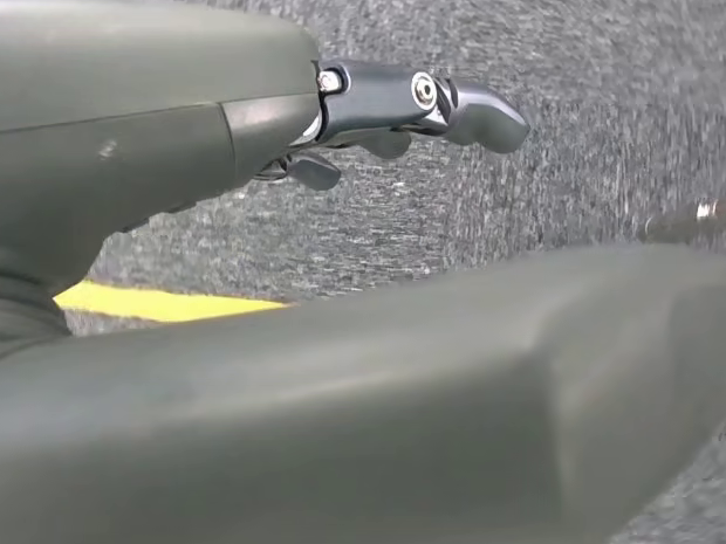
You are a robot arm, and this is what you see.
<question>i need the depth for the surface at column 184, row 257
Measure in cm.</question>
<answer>about 60.7 cm</answer>
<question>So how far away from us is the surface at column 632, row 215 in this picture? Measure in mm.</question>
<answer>about 572 mm</answer>
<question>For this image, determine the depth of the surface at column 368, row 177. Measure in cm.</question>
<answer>about 59.6 cm</answer>
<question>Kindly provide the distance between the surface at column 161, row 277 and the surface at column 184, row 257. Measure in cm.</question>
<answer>about 3.6 cm</answer>
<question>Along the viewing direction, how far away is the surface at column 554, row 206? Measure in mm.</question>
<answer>about 580 mm</answer>
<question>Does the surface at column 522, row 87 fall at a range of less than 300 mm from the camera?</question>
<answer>no</answer>
